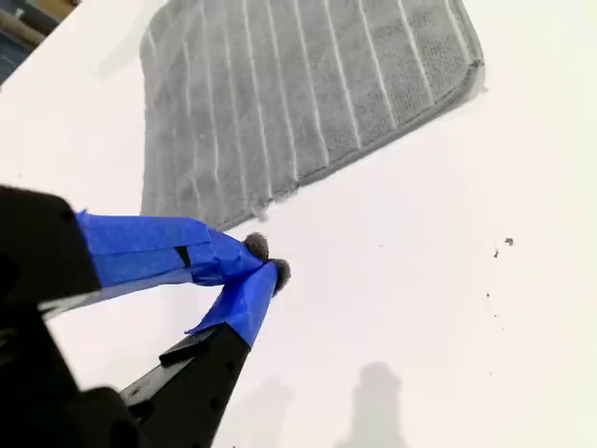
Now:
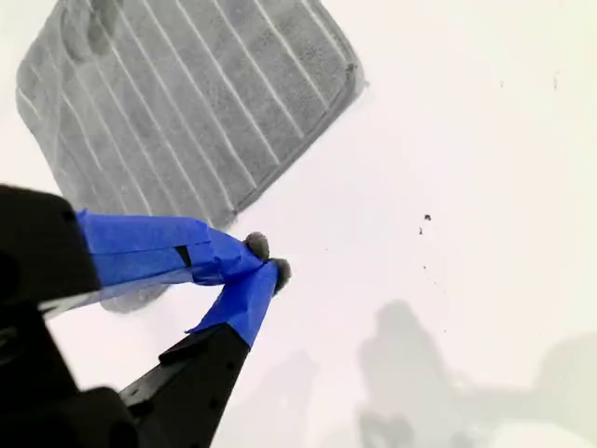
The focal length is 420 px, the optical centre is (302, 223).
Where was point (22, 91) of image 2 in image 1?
[151, 32]
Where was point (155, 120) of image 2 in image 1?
[256, 81]
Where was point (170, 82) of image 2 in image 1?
[284, 50]
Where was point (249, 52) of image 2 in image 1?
[371, 37]
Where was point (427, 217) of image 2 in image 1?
[509, 241]
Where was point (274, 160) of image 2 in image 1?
[357, 143]
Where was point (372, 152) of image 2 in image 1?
[466, 159]
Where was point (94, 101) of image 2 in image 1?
[208, 53]
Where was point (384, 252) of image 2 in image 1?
[443, 267]
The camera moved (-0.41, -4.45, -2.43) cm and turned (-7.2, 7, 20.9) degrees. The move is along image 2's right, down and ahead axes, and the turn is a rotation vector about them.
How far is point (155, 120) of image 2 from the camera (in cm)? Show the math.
Same point in image 1: (256, 81)
Lens distortion: small
Without the rotation = (256, 81) rotated by (7.2, -7, -20.9) degrees = (138, 53)
Disparity in y = 53 - 120 = -67 px
Pixels from centre = 53 - 223 = -170 px
Depth = (focal length * move down - pixels from centre * move ahead) / disparity = (420 * (-4.45) - (-170) * (-2.43)) / (-67) = (-1869 - 413.1) / (-67) = -2282.1 / (-67) = 34.1 cm
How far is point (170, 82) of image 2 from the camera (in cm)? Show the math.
Same point in image 1: (284, 50)
Lens distortion: small
Without the rotation = (284, 50) rotated by (7.2, -7, -20.9) degrees = (154, 10)
Disparity in y = 10 - 82 = -72 px
Pixels from centre = 10 - 223 = -213 px
Depth = (focal length * move down - pixels from centre * move ahead) / disparity = (420 * (-4.45) - (-213) * (-2.43)) / (-72) = (-1869 - 517.59) / (-72) = -2386.59 / (-72) = 33.1 cm
